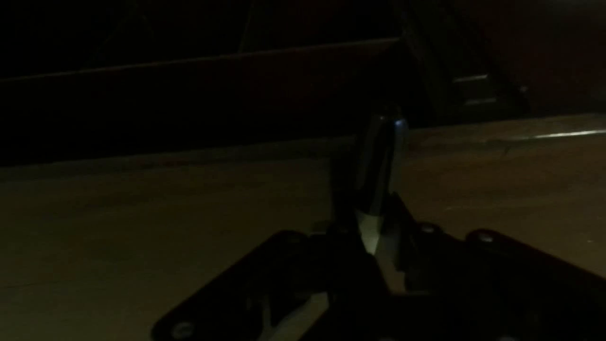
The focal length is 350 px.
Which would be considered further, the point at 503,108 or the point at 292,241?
the point at 503,108

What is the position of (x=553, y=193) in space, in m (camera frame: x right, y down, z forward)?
(0.121, 0.010, 0.170)

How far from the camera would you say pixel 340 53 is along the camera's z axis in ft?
0.775

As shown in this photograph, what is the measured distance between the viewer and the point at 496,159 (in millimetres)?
153

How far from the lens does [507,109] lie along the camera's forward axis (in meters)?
0.171

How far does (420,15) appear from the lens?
25.3cm

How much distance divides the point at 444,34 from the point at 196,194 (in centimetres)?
18.7

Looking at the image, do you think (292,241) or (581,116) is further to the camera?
(581,116)

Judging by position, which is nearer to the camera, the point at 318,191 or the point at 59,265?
the point at 318,191

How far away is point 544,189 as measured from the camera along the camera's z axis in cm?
16.8

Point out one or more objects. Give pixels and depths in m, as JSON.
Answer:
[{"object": "slender cylindrical pen", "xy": [377, 177], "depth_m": 0.138}]

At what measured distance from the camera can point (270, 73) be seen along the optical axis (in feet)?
0.808

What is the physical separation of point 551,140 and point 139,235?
20.7cm

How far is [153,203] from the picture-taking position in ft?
0.577

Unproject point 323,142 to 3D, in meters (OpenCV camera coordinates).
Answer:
(0.007, -0.013, 0.148)

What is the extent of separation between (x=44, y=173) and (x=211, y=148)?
3.14 inches

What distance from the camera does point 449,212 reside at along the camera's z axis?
0.593 feet

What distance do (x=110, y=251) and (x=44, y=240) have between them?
35mm
